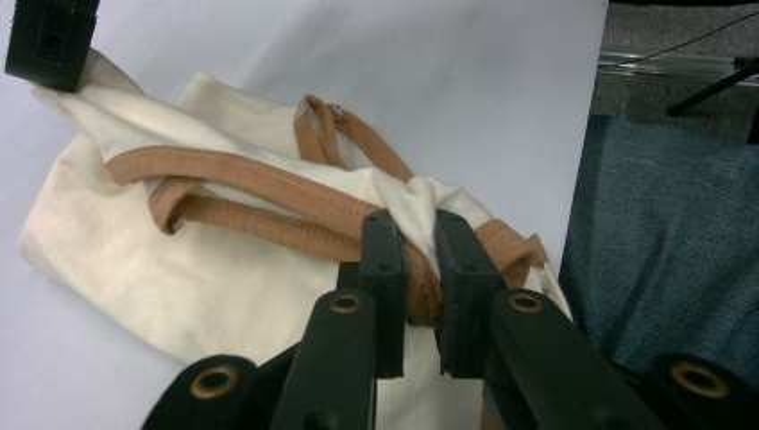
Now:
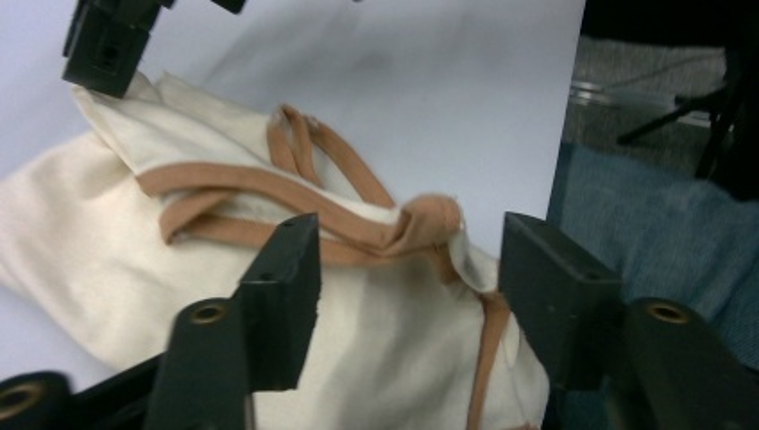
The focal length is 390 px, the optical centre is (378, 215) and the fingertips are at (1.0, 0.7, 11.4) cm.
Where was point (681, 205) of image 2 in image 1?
[729, 173]
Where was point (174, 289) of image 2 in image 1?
[204, 280]
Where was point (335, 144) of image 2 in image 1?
[359, 130]
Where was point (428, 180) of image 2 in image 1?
[453, 160]
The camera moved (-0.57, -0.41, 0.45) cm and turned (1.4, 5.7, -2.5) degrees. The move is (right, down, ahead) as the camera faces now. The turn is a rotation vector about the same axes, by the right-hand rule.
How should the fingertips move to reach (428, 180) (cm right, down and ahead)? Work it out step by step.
In image 1: (453, 160)
Lens distortion: small
Without the rotation = (453, 160) rotated by (-1.4, -5.7, 2.5) degrees = (415, 173)
Parallax in x = 415 - 428 = -13 px
Pixels from centre = 415 - 378 = 37 px
Depth = (focal length * move right - pixels from centre * move ahead) / parallax = (390 * (-0.57) - 37 * 0.45) / (-13) = (-222.3 - 16.65) / (-13) = -238.95 / (-13) = 18.4 cm
Right of the camera = (x - centre x) * depth / focal length = (428 - 378) * 18.4 / 390 = 2.4 cm
Down from the camera = (y - centre y) * depth / focal length = (180 - 215) * 18.4 / 390 = -1.7 cm
Offset = (right, down, depth) - fingertips = (2.4, -1.7, 18.4) - (1.0, 0.7, 11.4) = (1.4, -2.4, 7.0) cm
Between the fingers? no
